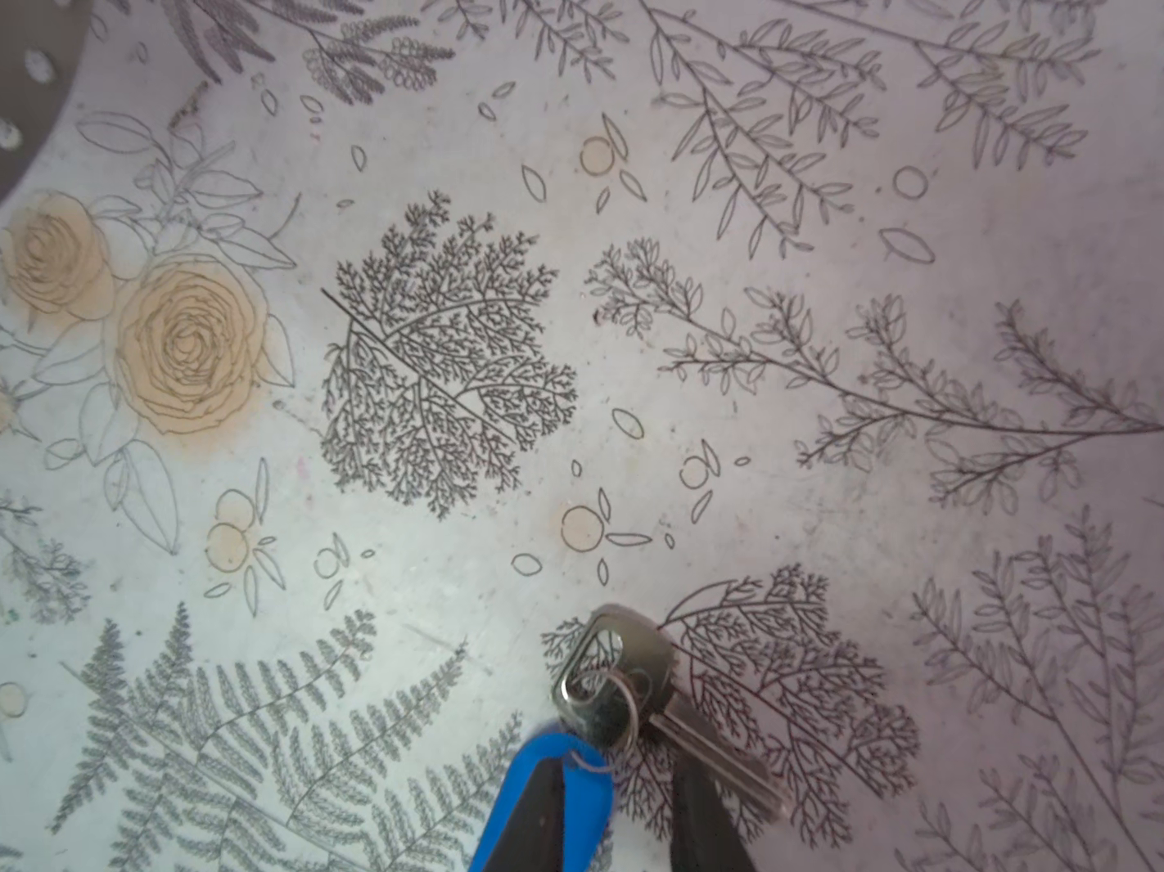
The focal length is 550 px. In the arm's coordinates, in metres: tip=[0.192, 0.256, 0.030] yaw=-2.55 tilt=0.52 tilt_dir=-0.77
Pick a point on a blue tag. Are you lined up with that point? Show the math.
Blue tag: at (591, 795)
Going straight down, the gripper lands at: (623, 743)
Offset right in the picture ≈ -0.006 m
Offset up in the picture ≈ -0.009 m
Picture right, in the arm's axes = (cos(yaw), sin(yaw)) = (cos(-2.55), sin(-2.55)) = (-0.830, -0.558)
Picture up, in the arm's axes = (-sin(yaw), cos(yaw)) = (0.558, -0.830)
Move = offset right · picture right + offset up · picture up = -0.006 · (-0.830, -0.558) + (-0.009) · (0.558, -0.830) = (0.000, 0.011) m
New position = tip + move = (0.192, 0.256) + (0.000, 0.011) = (0.192, 0.267) m
Distance to move = √(0.000² + 0.011²) = 0.011 m
Lined up (within 0.02 m)? 0.011 < 0.02, so yes
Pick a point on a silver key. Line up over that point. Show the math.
Silver key: at (597, 713)
Going straight down, the gripper lands at: (623, 743)
Offset right in the picture ≈ -0.005 m
Offset up in the picture ≈ 0.005 m
Picture right, in the arm's axes = (cos(yaw), sin(yaw)) = (cos(-2.55), sin(-2.55)) = (-0.830, -0.558)
Picture up, in the arm's axes = (-sin(yaw), cos(yaw)) = (0.558, -0.830)
Move = offset right · picture right + offset up · picture up = -0.005 · (-0.830, -0.558) + 0.005 · (0.558, -0.830) = (0.007, -0.001) m
New position = tip + move = (0.192, 0.256) + (0.007, -0.001) = (0.199, 0.255) m
Distance to move = √(0.007² + (-0.001)²) = 0.007 m
Lined up before moving (within 0.02 m)? 0.007 < 0.02, so yes
